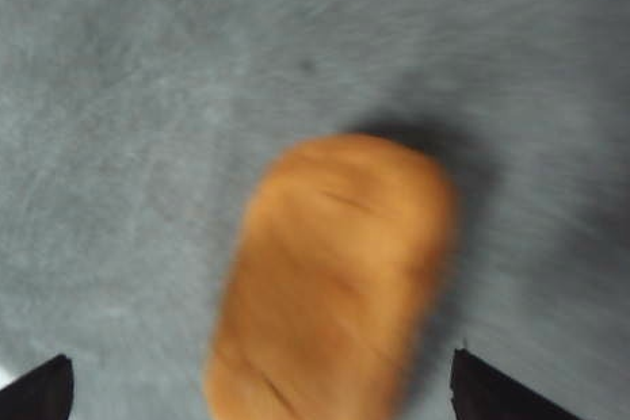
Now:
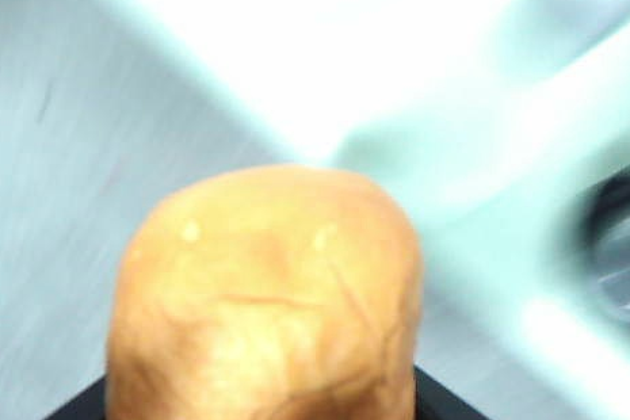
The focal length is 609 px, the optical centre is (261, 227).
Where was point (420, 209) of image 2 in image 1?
out of view
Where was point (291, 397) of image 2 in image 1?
moved
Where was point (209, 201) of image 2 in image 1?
moved
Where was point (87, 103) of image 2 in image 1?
out of view
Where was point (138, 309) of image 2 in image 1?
moved
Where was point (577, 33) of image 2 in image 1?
out of view
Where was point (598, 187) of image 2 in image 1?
out of view
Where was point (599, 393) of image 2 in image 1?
out of view
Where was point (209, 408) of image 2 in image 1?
moved
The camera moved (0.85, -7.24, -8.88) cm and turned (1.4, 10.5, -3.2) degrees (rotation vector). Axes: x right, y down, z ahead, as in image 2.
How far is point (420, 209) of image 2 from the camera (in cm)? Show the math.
Same point in image 1: out of view, so can't triangulate
Depth: about 19.1 cm
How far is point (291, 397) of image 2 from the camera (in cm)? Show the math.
Same point in image 1: it moved, so can't triangulate
Depth: about 7.4 cm
